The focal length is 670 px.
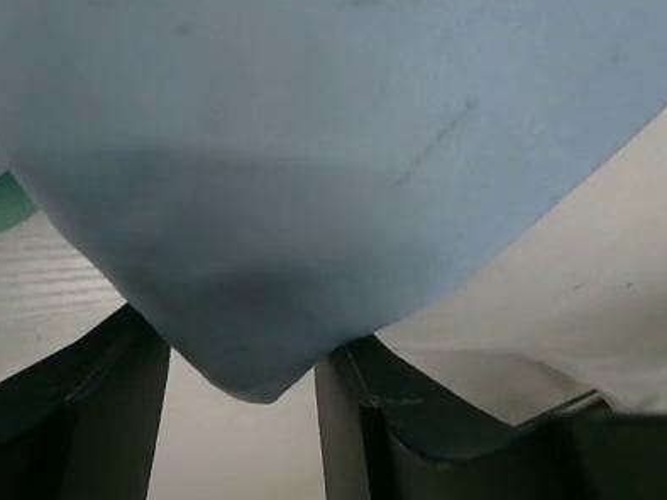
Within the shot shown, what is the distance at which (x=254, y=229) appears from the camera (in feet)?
0.381

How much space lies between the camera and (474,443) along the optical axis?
0.071m

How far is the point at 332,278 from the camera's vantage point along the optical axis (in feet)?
0.403

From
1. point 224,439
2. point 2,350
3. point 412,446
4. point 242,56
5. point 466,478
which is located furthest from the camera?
point 224,439

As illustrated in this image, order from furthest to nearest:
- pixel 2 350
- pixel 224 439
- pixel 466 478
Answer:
1. pixel 224 439
2. pixel 2 350
3. pixel 466 478

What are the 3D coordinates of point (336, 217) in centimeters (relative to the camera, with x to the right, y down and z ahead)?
(0.0, -0.6, 11.7)

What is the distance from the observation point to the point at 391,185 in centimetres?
11.6

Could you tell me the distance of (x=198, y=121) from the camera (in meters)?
0.106

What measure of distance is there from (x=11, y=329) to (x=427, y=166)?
173 millimetres

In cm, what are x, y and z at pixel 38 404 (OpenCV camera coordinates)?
(-3.7, 1.9, 8.0)

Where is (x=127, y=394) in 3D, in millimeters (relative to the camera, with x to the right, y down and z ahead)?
(-33, 23, 103)

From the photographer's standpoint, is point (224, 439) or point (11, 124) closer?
point (11, 124)

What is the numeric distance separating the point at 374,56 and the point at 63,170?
5.7 centimetres

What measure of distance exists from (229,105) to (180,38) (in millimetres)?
13

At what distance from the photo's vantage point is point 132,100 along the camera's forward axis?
4.10 inches

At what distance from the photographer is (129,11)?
100 millimetres

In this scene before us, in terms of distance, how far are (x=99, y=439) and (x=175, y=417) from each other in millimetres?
215

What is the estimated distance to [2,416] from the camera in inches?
2.93

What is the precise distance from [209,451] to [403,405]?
0.827 feet

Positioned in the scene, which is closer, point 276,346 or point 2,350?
point 276,346

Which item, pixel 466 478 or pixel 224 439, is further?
pixel 224 439

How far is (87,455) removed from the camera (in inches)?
3.14

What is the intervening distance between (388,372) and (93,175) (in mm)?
59
